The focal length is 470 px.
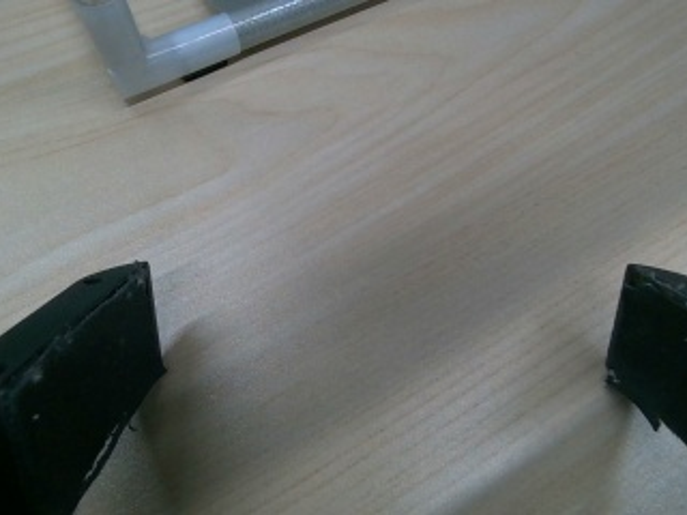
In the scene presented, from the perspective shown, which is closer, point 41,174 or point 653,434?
point 653,434

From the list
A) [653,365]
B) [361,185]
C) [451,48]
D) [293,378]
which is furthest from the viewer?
[451,48]

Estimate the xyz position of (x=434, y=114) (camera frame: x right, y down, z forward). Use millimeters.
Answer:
(26, -40, 131)

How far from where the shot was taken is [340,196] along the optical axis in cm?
12.0

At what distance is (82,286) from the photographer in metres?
0.076

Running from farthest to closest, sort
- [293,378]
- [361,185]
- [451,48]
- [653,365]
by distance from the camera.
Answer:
[451,48], [361,185], [293,378], [653,365]

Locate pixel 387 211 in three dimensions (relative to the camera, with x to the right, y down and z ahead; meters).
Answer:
(0.011, -0.012, 0.118)

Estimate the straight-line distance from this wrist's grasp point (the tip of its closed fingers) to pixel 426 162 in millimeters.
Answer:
37

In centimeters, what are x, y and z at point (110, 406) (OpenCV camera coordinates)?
(-3.7, 2.4, 7.3)

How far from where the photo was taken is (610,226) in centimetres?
11.6

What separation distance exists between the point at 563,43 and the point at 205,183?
0.117m

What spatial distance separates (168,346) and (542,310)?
0.085 m

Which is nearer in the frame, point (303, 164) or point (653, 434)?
point (653, 434)

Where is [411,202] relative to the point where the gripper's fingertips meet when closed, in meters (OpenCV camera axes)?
(0.008, -0.021, 0.005)

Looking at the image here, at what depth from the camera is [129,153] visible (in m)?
0.126

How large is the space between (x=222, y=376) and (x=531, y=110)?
109mm

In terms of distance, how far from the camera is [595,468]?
92 millimetres

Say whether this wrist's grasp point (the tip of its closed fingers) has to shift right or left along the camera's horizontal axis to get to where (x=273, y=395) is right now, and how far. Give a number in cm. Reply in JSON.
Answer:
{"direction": "left", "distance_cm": 2.4}

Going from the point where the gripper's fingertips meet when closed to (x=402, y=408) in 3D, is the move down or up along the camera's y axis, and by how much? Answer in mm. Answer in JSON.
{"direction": "down", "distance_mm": 24}

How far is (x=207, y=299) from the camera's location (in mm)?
108

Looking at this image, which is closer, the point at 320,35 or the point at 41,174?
the point at 41,174

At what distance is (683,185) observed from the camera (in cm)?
12.1

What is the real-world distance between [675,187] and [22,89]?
0.184 meters

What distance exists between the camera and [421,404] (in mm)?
98

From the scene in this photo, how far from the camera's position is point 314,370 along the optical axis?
0.101 m

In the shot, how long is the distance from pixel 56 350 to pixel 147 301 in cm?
2.1

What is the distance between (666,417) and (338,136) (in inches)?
3.78
